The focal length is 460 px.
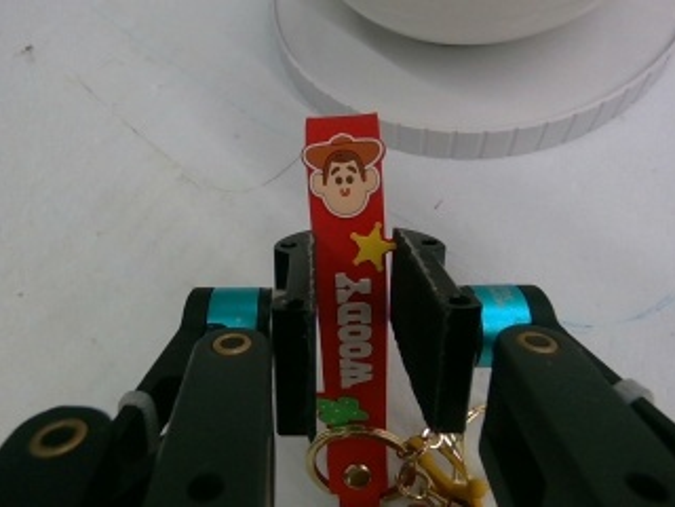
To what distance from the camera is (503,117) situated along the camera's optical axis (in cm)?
16.4

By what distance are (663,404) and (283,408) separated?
4.64 inches

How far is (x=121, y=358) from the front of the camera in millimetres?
158

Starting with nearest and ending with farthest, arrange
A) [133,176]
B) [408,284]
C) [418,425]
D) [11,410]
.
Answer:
[408,284] → [418,425] → [11,410] → [133,176]

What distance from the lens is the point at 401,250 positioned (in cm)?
9.9

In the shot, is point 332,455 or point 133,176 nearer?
point 332,455

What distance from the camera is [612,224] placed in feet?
0.520

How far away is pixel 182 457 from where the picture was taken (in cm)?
4.7

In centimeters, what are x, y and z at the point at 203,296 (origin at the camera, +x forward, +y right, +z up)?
(8.4, -2.5, -0.8)

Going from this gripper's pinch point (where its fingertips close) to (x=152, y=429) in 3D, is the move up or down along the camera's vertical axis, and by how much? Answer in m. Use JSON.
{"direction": "down", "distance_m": 0.018}

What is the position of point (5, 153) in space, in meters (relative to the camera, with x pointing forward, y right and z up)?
(0.202, -0.155, 0.047)

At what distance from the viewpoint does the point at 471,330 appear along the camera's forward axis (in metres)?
0.077

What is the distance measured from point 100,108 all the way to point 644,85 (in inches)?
8.76

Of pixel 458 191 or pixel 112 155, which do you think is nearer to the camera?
pixel 458 191

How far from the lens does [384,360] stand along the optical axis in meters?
0.107

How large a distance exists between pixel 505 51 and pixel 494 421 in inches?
5.89

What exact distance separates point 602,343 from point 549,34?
0.372 feet

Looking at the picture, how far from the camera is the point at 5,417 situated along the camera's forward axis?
0.154 m

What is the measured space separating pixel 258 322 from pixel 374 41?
5.74 inches

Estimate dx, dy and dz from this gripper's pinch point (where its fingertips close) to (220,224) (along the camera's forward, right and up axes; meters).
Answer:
(0.062, -0.047, 0.017)

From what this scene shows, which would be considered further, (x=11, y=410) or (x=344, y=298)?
(x=11, y=410)

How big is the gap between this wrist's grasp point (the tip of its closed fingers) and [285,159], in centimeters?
8.6

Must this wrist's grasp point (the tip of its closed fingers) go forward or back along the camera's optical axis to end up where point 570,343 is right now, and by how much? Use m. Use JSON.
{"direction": "back", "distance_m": 0.043}

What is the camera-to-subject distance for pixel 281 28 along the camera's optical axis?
0.641 feet

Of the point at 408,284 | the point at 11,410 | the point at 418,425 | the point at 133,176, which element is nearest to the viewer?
the point at 408,284

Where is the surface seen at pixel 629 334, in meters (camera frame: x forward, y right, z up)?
(0.144, 0.088, -0.025)

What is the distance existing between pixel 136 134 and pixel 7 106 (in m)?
0.078
